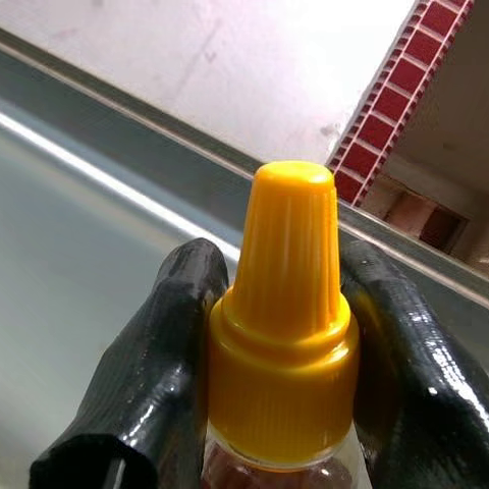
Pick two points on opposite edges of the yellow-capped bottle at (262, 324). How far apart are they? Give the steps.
Actual size: about 2.6 cm
Opposite edges: (209, 324), (357, 324)
Size in the image = 357 - 209 = 148 px
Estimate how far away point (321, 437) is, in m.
0.070
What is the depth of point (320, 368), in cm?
6.6
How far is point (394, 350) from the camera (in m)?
0.062
